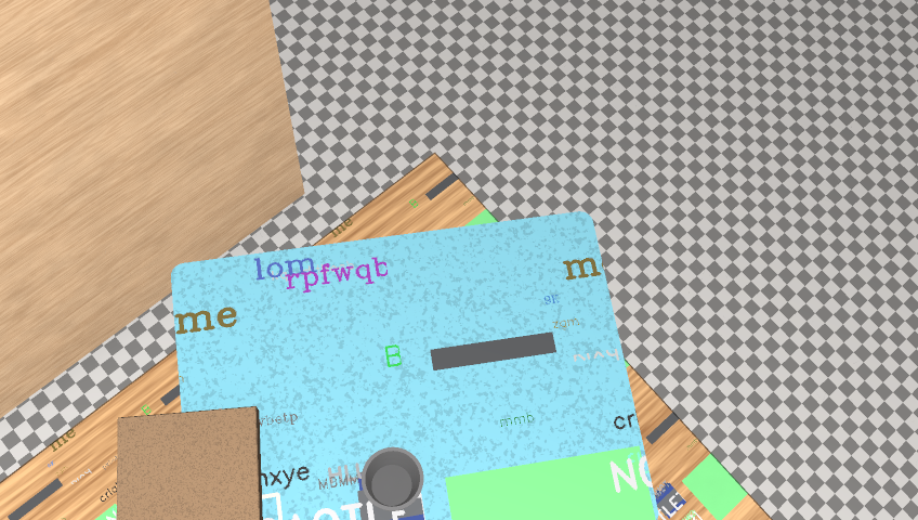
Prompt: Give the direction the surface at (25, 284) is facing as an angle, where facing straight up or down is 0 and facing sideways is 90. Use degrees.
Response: 90

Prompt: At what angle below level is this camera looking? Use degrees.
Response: 71

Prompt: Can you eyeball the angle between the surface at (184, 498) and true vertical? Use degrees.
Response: 90

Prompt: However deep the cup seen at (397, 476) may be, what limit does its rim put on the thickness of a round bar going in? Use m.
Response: 0.044

